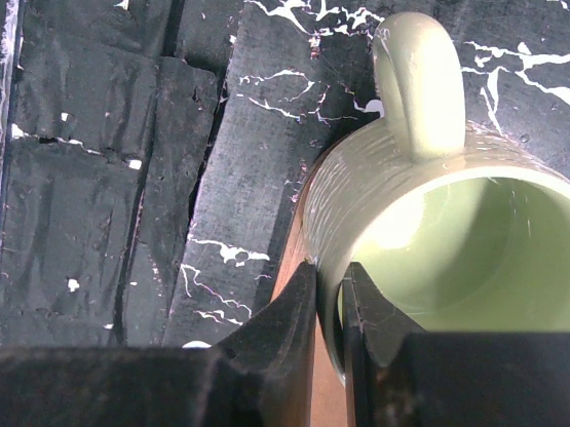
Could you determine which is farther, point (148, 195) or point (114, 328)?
point (114, 328)

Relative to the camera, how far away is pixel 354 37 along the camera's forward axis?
8.19 inches

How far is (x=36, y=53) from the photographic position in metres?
0.21

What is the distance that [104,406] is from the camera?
33 millimetres

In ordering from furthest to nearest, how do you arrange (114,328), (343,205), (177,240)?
(114,328)
(177,240)
(343,205)

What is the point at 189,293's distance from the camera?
254 mm

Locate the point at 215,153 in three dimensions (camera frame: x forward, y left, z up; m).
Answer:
(0.228, 0.034, 0.030)

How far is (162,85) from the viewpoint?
0.22 m

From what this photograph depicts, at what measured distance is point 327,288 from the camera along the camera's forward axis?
0.415 feet

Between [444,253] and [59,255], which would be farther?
[59,255]

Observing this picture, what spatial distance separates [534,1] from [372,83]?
0.09 metres

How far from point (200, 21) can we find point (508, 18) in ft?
0.48

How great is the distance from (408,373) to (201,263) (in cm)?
22.1

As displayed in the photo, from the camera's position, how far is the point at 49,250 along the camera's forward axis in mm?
249

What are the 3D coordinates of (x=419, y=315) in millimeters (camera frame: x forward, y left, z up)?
(193, -60, -45)

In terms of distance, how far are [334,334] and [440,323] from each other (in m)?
0.08

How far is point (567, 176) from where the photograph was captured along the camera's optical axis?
0.23 m

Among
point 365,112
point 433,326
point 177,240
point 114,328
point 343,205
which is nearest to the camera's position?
point 343,205

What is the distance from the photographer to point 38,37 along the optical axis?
213 millimetres

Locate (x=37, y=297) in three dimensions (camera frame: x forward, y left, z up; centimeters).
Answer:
(25.7, 13.3, -4.5)

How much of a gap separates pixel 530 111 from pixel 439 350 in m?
0.23

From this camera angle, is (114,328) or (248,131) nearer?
(248,131)

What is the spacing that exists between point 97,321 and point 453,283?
197 mm
